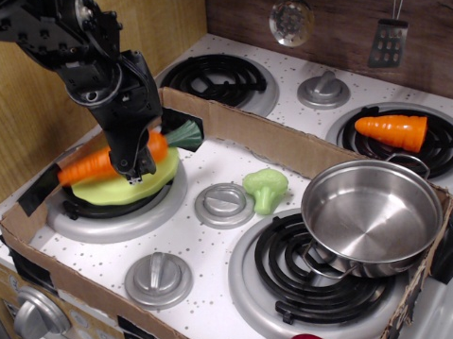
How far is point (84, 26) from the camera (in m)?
0.318
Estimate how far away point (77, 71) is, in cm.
35.7
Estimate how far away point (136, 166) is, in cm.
43.1
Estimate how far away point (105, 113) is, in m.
0.404
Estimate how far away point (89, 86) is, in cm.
37.5
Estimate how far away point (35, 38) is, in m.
0.304
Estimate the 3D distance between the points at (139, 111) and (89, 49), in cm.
7.0
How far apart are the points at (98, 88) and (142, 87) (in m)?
0.029
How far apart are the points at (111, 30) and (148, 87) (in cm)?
4.5
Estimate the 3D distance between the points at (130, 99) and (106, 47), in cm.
5.2
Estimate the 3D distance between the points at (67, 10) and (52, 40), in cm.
1.8
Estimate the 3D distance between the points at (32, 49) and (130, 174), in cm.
12.7
